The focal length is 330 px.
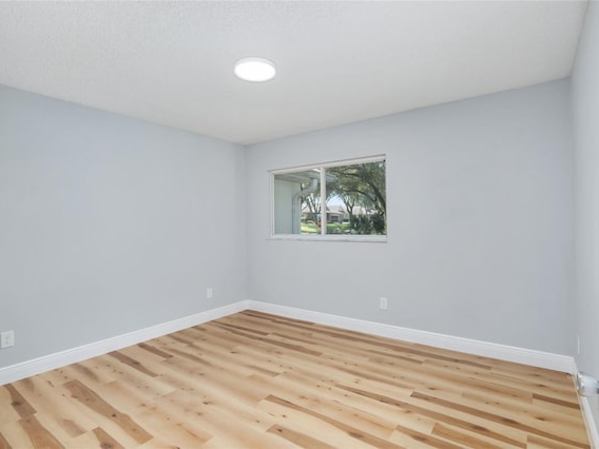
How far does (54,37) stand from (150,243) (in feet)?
7.08

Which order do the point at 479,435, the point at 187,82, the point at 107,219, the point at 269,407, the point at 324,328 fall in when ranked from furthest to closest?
1. the point at 324,328
2. the point at 107,219
3. the point at 187,82
4. the point at 269,407
5. the point at 479,435

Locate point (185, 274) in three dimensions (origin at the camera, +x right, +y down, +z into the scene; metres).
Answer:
(-1.39, 0.61, 4.04)

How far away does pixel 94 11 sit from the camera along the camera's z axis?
5.90 ft

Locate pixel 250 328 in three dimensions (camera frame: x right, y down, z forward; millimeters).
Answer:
(-590, 1248, 3988)

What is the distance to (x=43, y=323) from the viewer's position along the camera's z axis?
9.50 ft

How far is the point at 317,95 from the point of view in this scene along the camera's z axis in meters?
3.02

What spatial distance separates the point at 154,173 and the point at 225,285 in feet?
5.67

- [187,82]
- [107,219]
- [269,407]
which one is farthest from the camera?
[107,219]

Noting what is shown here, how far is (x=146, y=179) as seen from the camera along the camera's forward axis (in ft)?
12.0

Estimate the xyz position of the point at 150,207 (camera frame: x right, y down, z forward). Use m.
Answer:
(-1.66, -0.19, 3.70)

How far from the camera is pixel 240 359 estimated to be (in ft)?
10.1

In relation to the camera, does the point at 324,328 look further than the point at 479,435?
Yes

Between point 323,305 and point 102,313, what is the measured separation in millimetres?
2388

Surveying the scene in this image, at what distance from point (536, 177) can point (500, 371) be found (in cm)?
166

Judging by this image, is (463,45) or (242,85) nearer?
(463,45)

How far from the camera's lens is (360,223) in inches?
155

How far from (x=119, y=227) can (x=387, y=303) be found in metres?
2.94

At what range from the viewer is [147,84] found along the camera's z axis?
2.74 m

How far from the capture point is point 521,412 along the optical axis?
215cm

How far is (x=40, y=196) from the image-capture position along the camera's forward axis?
114 inches

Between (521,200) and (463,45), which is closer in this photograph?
(463,45)

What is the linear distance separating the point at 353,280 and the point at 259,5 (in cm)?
289
